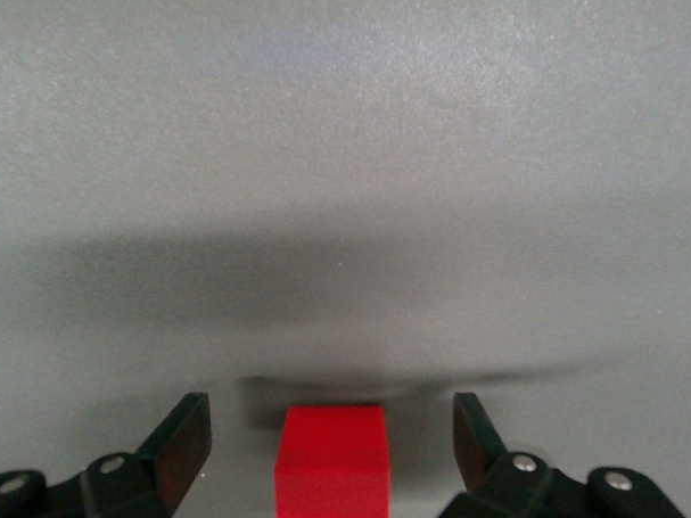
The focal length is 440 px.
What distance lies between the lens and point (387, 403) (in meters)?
0.16

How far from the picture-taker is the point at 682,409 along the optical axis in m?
0.17

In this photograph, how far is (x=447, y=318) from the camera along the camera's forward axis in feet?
0.52

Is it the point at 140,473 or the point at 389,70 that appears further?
the point at 389,70

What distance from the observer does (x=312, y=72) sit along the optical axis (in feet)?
0.47

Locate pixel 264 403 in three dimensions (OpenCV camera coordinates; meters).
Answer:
(-0.030, 0.054, 0.164)

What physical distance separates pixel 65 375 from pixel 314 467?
3.95 inches

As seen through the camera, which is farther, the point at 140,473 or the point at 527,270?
the point at 527,270

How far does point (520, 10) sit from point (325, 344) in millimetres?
130

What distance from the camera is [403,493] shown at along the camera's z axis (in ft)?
0.56

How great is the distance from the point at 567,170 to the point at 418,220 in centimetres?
5.4

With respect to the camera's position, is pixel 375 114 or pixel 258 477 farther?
pixel 258 477

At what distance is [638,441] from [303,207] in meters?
0.16

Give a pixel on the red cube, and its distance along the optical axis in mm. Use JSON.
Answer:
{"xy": [335, 462], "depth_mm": 130}

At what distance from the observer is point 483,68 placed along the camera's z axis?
14.3cm

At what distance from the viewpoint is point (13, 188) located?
14.8 cm

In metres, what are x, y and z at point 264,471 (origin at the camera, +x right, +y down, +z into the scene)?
(-0.031, 0.082, 0.169)

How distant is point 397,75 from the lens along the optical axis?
14.3 centimetres
